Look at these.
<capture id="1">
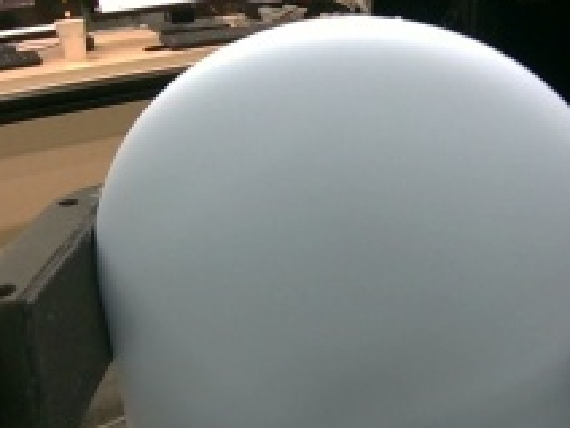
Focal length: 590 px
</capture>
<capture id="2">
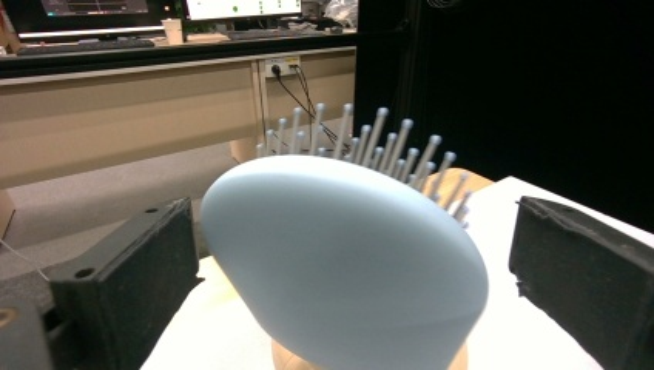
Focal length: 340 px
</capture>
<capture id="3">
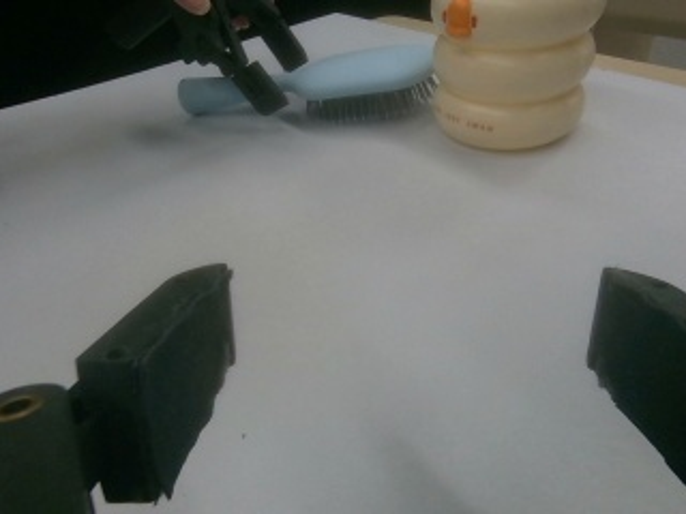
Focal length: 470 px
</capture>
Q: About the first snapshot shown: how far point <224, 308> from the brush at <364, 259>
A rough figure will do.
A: Estimated: 2 centimetres.
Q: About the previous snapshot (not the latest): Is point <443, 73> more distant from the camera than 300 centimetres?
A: no
